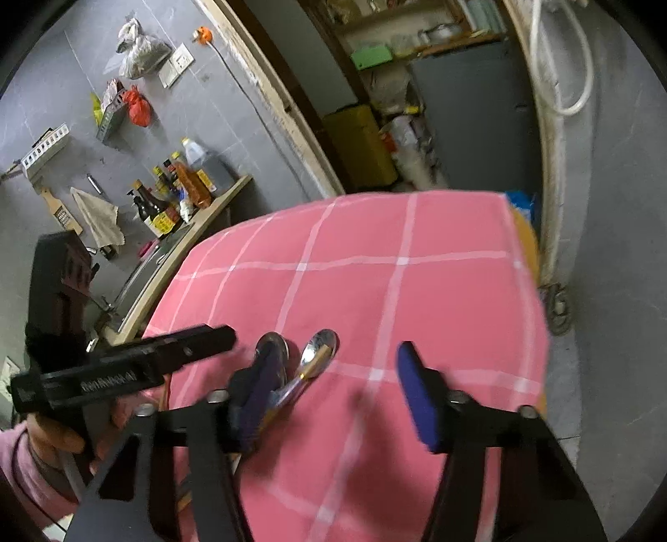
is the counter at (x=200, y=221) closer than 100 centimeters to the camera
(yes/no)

Yes

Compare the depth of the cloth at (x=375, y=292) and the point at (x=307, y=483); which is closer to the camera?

The point at (x=307, y=483)

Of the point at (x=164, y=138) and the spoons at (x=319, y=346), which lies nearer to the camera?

The spoons at (x=319, y=346)

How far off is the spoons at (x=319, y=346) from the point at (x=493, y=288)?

13.3 centimeters

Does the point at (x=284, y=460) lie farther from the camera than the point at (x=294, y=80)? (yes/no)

No

